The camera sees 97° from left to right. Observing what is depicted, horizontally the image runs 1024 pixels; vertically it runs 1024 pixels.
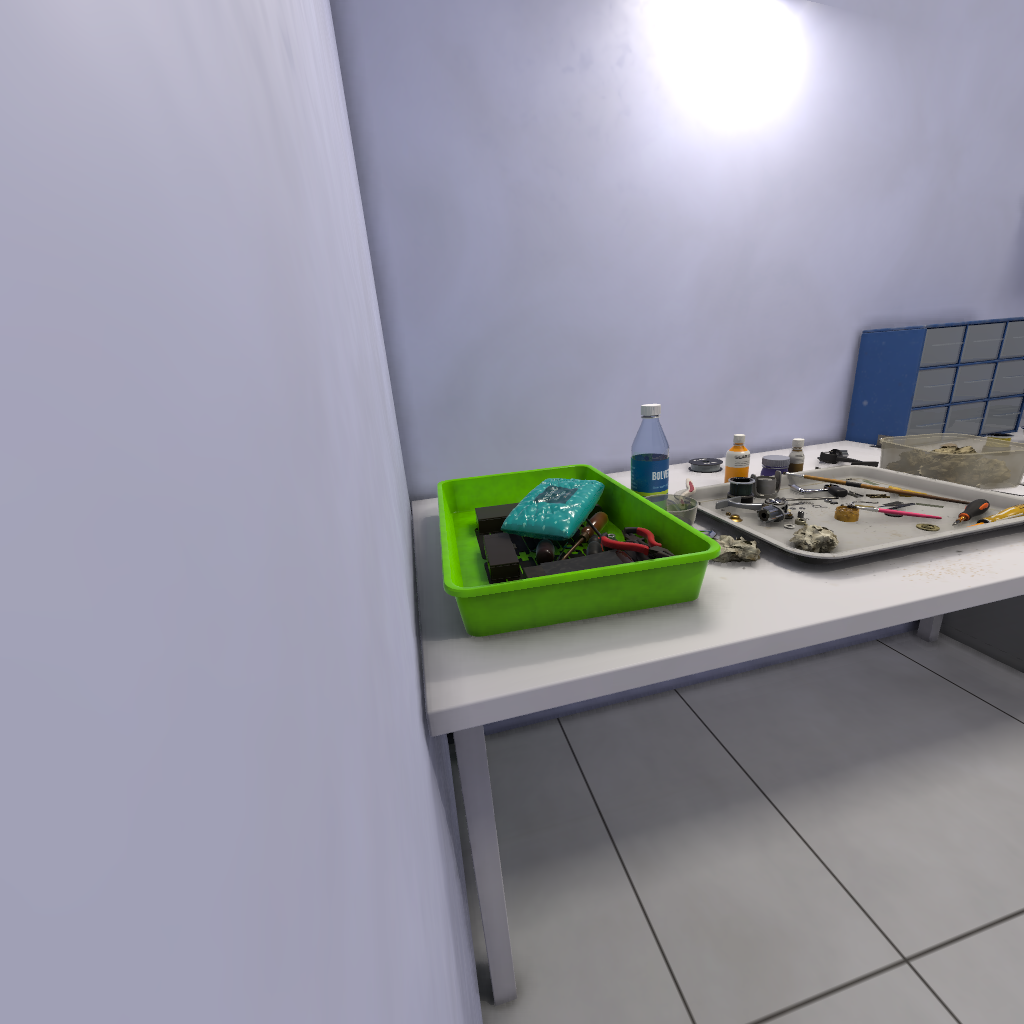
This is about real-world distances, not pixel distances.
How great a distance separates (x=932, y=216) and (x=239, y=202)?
172.6 cm

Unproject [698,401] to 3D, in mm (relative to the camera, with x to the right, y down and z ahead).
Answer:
(487, -289, 1174)

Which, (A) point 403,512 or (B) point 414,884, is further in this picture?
(A) point 403,512

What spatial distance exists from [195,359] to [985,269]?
1.929 m

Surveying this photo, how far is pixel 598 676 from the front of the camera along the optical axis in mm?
443

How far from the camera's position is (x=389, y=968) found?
130 millimetres

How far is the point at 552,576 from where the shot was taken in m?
0.489

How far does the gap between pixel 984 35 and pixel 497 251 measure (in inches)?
50.68

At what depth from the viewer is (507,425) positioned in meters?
1.078

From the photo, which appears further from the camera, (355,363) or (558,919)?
(558,919)

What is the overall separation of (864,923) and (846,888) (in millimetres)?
59

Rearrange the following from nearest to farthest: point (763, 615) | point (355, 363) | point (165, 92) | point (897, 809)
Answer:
point (165, 92), point (355, 363), point (763, 615), point (897, 809)

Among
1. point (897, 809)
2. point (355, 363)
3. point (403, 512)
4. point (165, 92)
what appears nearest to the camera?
point (165, 92)

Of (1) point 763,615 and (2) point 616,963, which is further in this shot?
(2) point 616,963

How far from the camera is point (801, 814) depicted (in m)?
1.041

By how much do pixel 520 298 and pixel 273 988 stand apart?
1085 millimetres

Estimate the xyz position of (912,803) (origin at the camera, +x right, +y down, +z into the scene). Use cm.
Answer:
(93.2, 67.8, 104.5)

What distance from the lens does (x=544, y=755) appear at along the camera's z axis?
125.3cm

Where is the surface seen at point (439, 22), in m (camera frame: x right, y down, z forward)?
(-0.134, -0.903, 0.828)

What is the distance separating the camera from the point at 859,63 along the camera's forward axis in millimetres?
1018

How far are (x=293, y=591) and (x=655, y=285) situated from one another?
1.177 metres

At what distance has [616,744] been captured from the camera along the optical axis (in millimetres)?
1269

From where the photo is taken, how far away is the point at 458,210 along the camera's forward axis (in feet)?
3.030
